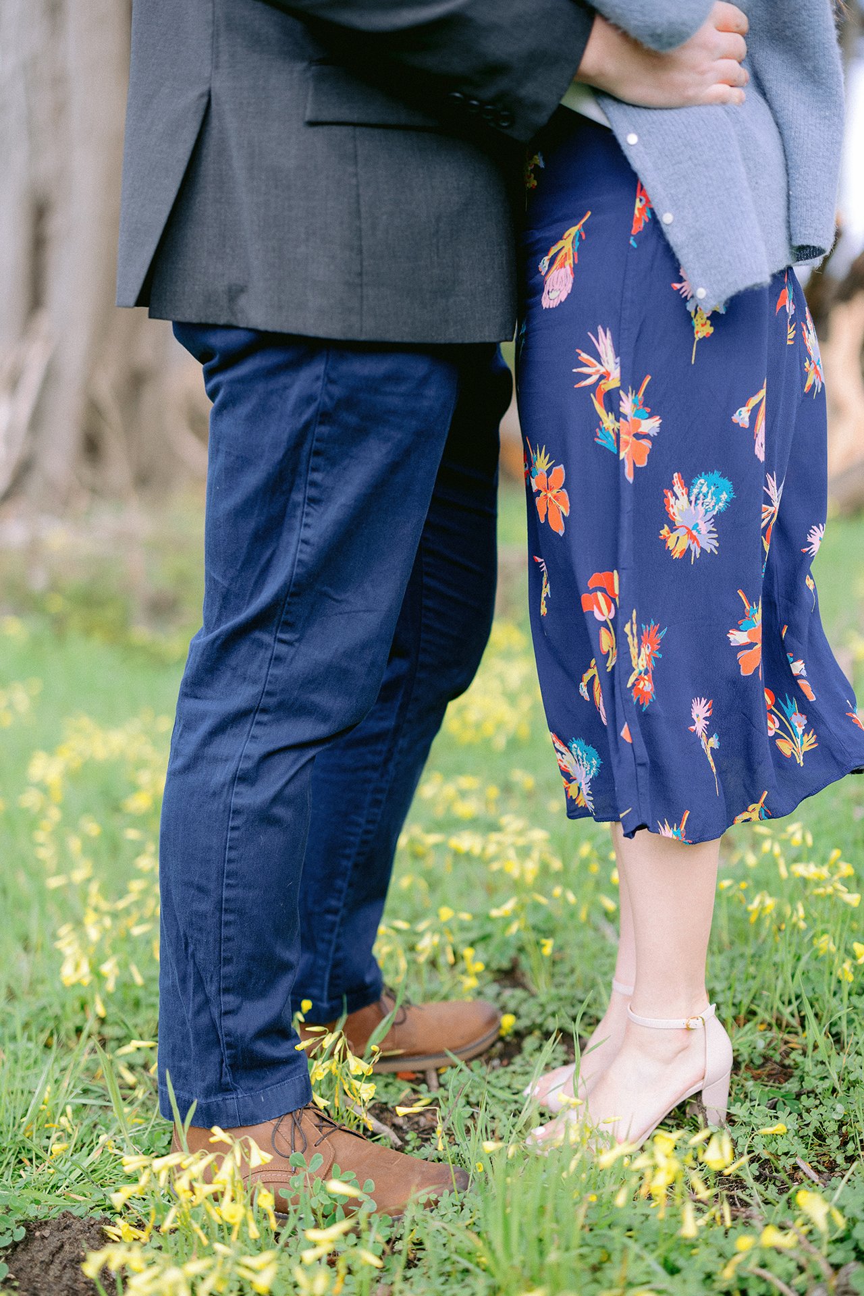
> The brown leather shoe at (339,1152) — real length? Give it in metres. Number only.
0.29
